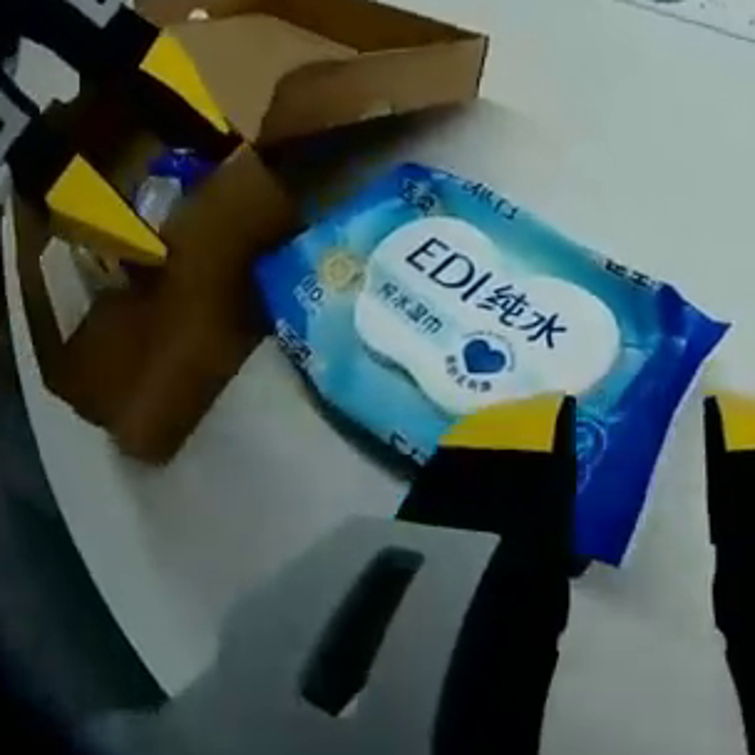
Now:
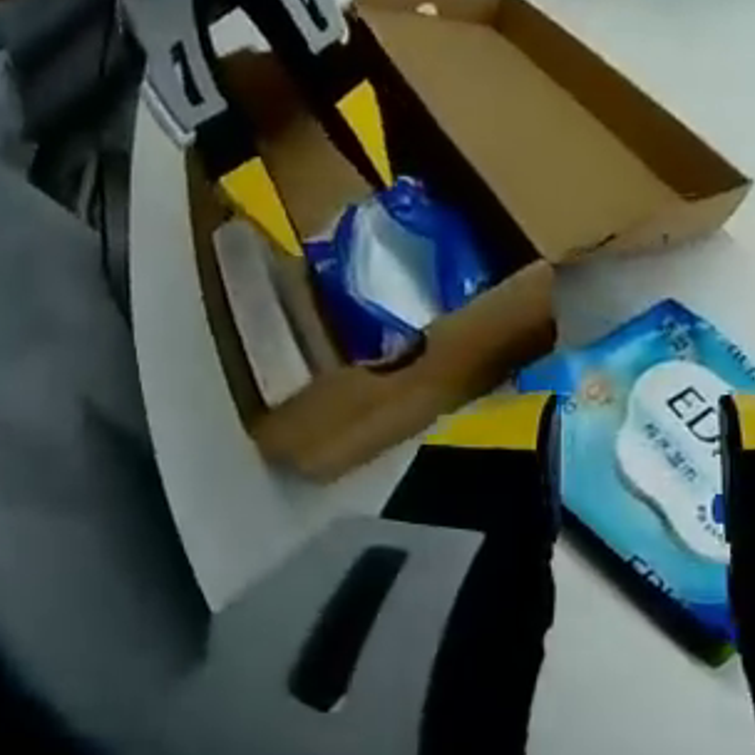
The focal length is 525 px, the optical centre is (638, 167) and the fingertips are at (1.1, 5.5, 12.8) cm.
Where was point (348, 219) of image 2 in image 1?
[139, 193]
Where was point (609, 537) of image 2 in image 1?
[366, 420]
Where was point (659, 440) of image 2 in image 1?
[397, 298]
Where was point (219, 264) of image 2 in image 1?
[44, 278]
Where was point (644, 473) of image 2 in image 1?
[385, 336]
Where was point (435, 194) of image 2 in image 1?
[202, 152]
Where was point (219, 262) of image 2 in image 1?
[44, 276]
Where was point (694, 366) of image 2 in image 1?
[441, 219]
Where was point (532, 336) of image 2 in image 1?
[267, 231]
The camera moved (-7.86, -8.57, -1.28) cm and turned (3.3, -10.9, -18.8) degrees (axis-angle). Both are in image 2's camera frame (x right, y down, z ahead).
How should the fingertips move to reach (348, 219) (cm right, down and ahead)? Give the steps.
Match in image 1: (139, 193)
Lens distortion: too large to triangulate
Depth by eye ≈ 25.9 cm
Right of the camera ≈ -16.1 cm
Down from the camera ≈ 2.9 cm
From the fingertips = (right, down, depth) - fingertips = (-16.1, 2.9, 25.9) - (1.1, 5.5, 12.8) = (-17.2, -2.6, 13.1) cm
If I closed now, would that point be between the fingertips? no
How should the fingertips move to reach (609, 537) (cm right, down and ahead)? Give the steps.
Match in image 1: (366, 420)
Lens distortion: too large to triangulate
Depth by eye ≈ 17.6 cm
Right of the camera ≈ -1.2 cm
Down from the camera ≈ 15.2 cm
From the fingertips = (right, down, depth) - fingertips = (-1.2, 15.2, 17.6) - (1.1, 5.5, 12.8) = (-2.3, 9.7, 4.8) cm
If I closed now, would that point be between the fingertips? no
